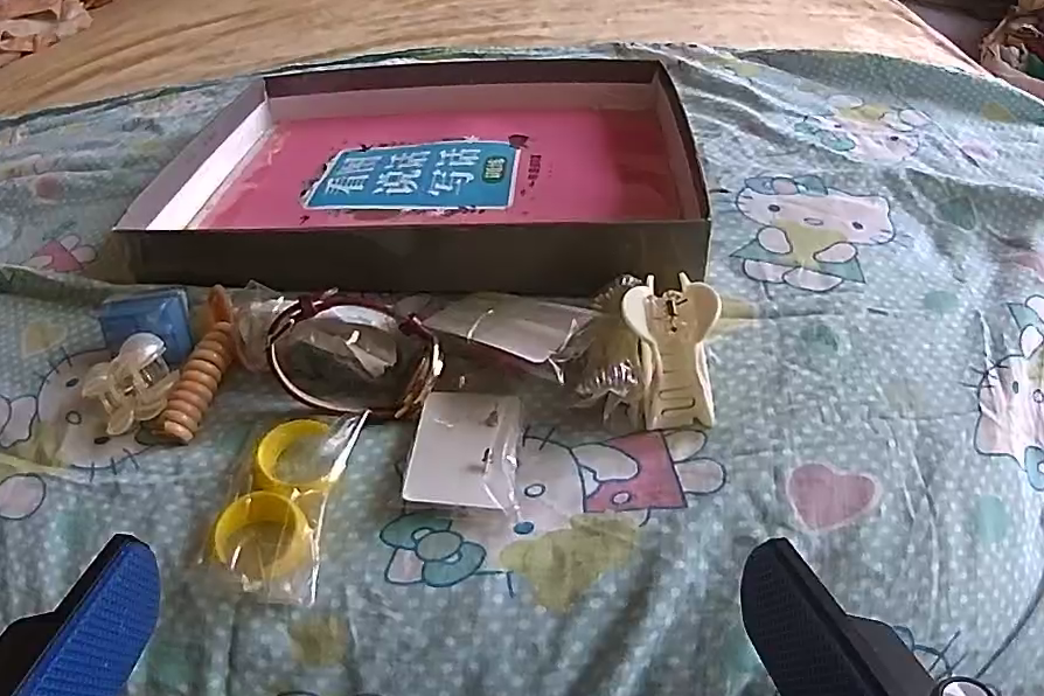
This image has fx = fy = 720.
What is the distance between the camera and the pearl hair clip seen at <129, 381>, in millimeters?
About 297 mm.
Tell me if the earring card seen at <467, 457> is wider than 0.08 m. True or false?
False.
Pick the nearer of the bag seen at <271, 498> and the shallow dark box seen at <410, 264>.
The bag.
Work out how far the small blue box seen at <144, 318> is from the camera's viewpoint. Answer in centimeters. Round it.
About 31 cm.
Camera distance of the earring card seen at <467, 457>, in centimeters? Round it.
About 27 cm.
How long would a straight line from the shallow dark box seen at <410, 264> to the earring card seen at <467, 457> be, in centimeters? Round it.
About 10 cm.
